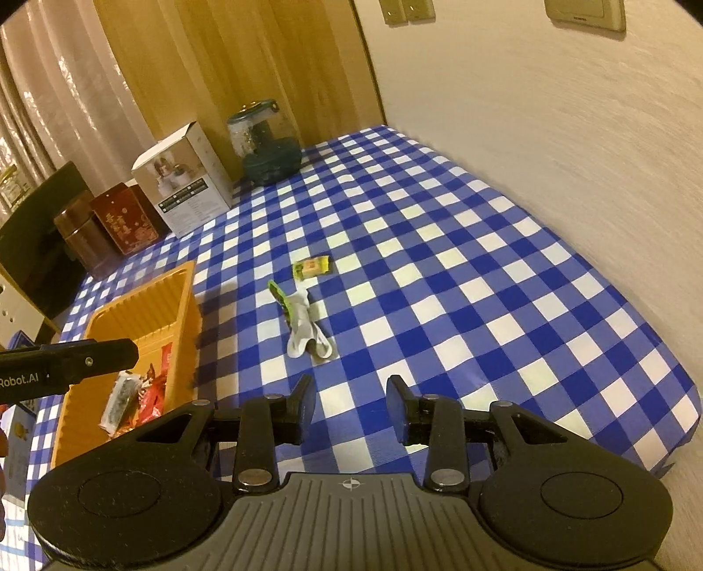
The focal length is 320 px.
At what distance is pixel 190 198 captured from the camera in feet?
1.848

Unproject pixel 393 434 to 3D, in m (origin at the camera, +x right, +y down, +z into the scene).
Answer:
(0.034, 0.103, 0.245)

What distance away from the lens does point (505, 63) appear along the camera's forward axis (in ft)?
0.868

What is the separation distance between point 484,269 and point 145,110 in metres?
0.719

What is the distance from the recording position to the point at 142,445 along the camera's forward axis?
5.8cm

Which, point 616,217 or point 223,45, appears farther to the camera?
point 223,45

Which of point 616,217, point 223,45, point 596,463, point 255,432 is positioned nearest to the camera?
point 596,463

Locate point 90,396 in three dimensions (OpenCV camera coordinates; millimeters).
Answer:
(-344, 122, 322)

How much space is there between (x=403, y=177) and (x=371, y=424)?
0.401m

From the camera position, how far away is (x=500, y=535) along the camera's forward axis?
0.128 feet

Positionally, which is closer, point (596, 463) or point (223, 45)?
point (596, 463)

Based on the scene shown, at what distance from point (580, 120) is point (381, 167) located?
1.238ft

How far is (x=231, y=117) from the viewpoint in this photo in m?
0.536

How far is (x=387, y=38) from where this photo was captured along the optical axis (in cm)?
47.4

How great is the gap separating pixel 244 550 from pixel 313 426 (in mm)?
242

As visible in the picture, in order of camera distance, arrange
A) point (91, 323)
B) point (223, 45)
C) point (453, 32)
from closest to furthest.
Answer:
point (453, 32), point (91, 323), point (223, 45)

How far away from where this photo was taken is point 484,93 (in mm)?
334

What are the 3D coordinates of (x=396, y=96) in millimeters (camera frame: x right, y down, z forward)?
(96, -436, 587)

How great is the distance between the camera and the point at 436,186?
464 millimetres

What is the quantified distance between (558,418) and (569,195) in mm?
234

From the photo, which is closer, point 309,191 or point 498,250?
point 498,250

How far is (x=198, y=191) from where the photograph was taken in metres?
0.558

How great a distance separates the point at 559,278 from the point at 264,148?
54.3 centimetres
